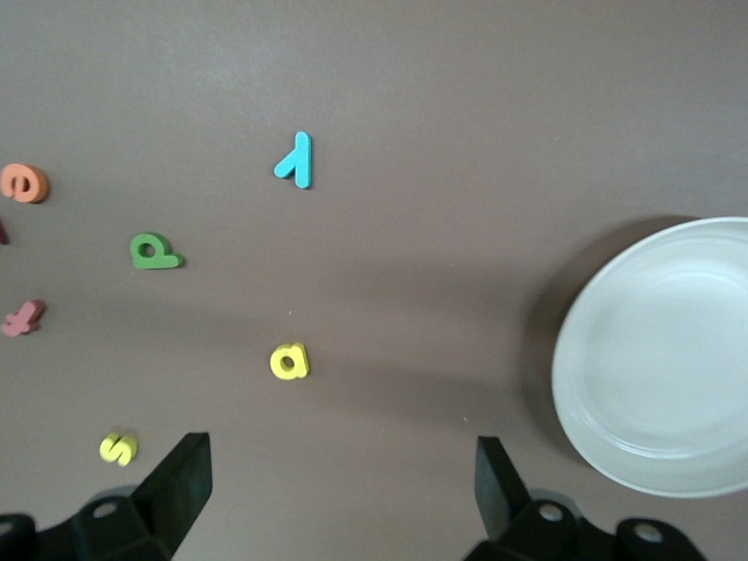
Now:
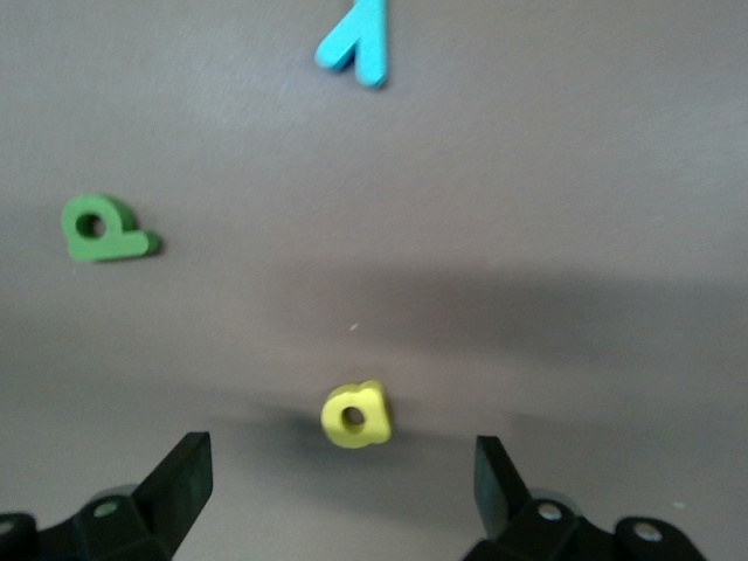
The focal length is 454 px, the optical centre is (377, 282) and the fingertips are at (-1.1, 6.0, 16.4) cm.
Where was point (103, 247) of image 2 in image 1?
[153, 262]
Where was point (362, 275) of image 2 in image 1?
[296, 285]
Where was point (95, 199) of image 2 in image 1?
[150, 235]
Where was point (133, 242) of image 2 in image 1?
[170, 260]
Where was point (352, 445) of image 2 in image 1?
[286, 378]
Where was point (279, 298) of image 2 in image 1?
[249, 295]
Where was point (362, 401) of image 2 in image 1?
[293, 353]
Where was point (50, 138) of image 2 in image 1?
[125, 200]
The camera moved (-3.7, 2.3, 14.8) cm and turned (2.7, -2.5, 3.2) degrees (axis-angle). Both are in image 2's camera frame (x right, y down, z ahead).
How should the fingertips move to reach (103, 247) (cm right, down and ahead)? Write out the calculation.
Same point in image 1: (153, 262)
Lens distortion: small
Corrected for the turn = (153, 262) rotated by (-2.7, 2.5, -3.2) degrees = (177, 295)
Disparity in x = 177 - 103 = 74 px
Pixels from centre = 177 - 377 = -200 px
Depth = (focal length * move right - pixels from centre * move ahead) / disparity = (454 * (-3.7) - (-200) * 14.8) / 74 = (-1679.8 - (-2960)) / 74 = 1280.2 / 74 = 17.3 cm
Right of the camera = (x - centre x) * depth / focal length = (103 - 377) * 17.3 / 454 = -10.4 cm
Down from the camera = (y - centre y) * depth / focal length = (247 - 282) * 17.3 / 454 = -1.3 cm
From the fingertips = (right, down, depth) - fingertips = (-10.4, -1.3, 17.3) - (-1.1, 6.0, 16.4) = (-9.3, -7.3, 0.9) cm
Between the fingers? no
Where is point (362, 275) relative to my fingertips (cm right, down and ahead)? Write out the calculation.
Same point in image 1: (296, 285)
Lens distortion: small
Corrected for the turn = (296, 285) rotated by (-2.7, 2.5, -3.2) degrees = (317, 310)
Disparity in x = 317 - 362 = -45 px
Pixels from centre = 317 - 377 = -60 px
Depth = (focal length * move right - pixels from centre * move ahead) / disparity = (454 * (-3.7) - (-60) * 14.8) / (-45) = (-1679.8 - (-888)) / (-45) = -791.8 / (-45) = 17.6 cm
Right of the camera = (x - centre x) * depth / focal length = (362 - 377) * 17.6 / 454 = -0.6 cm
Down from the camera = (y - centre y) * depth / focal length = (275 - 282) * 17.6 / 454 = -0.3 cm
From the fingertips = (right, down, depth) - fingertips = (-0.6, -0.3, 17.6) - (-1.1, 6.0, 16.4) = (0.5, -6.3, 1.2) cm
Between the fingers? no
